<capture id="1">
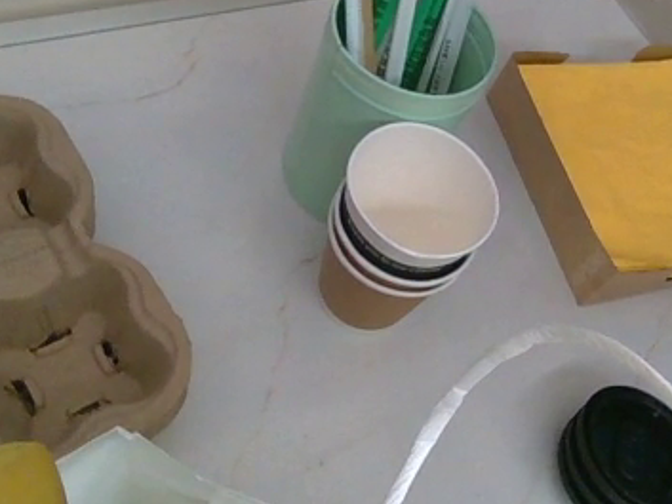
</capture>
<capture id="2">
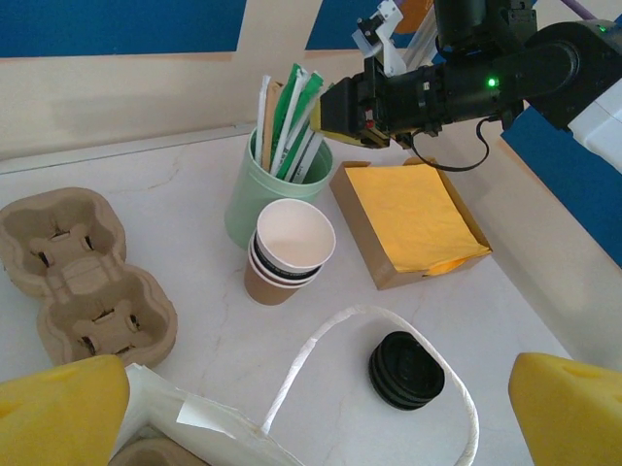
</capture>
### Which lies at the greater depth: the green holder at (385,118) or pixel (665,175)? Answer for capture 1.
pixel (665,175)

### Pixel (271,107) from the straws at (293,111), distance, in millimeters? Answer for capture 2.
25mm

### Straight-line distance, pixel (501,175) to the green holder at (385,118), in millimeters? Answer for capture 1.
205mm

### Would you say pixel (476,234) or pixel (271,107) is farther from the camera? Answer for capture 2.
pixel (476,234)

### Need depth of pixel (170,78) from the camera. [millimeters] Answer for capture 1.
571mm

